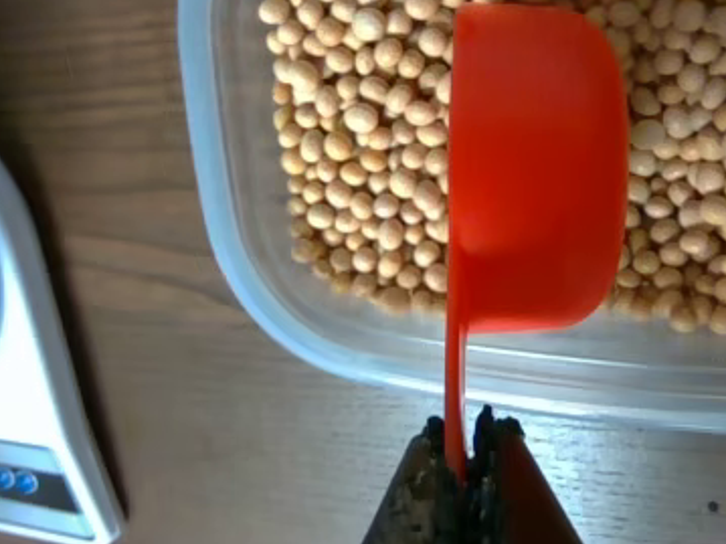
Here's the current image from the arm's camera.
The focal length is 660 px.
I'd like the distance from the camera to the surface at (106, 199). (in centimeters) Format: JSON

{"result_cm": 26.4}

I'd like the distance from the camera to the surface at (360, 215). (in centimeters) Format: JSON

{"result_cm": 15.8}

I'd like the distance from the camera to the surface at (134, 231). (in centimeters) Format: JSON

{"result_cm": 26.4}

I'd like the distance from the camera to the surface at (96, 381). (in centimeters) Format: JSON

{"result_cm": 30.2}

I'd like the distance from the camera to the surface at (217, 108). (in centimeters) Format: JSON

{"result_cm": 14.7}

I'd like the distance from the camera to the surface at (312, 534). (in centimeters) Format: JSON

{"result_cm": 28.1}

